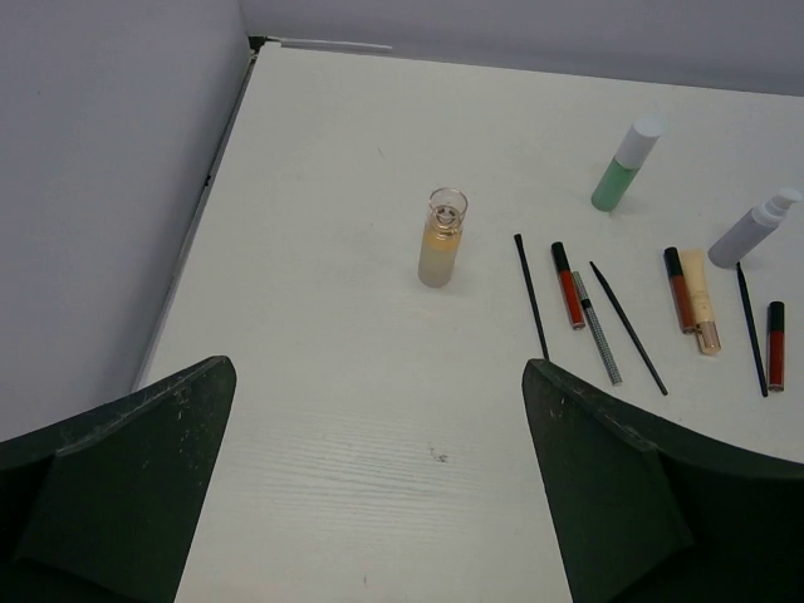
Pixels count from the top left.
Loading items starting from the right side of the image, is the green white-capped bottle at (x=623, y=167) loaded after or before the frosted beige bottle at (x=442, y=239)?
before
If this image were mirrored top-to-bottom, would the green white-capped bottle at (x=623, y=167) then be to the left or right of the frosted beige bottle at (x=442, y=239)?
right
